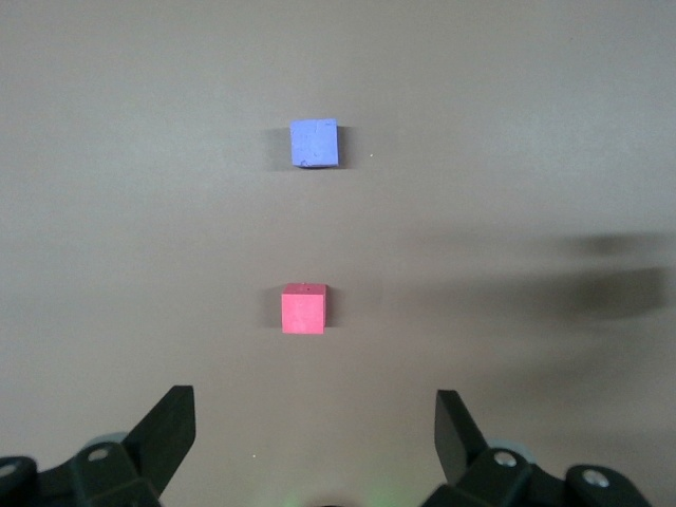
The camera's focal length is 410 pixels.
From the camera's perspective, does the hand sit right or left of the red cube near (304, 307)?
[a] left
[b] right
b
Using the wrist camera's axes, express the position of the purple cube near (315, 142) relative to the red cube near (304, 307) as left/right, up/down and forward/back distances.
[a] right: 2 centimetres, down: 23 centimetres, back: 4 centimetres
[b] right: 2 centimetres, up: 23 centimetres, back: 4 centimetres
b
